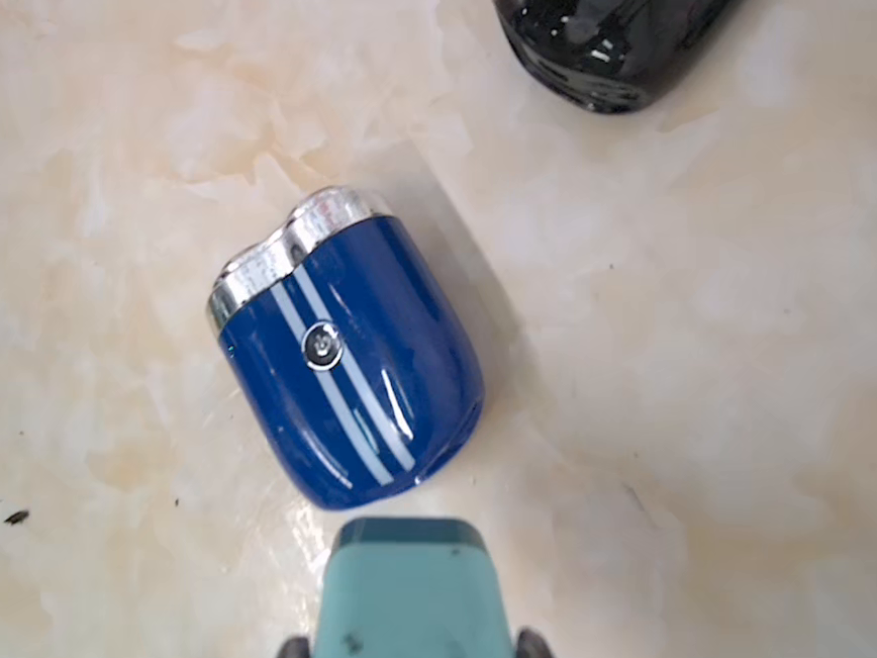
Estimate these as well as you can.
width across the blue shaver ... 2.1 inches
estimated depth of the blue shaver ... 6.2 inches
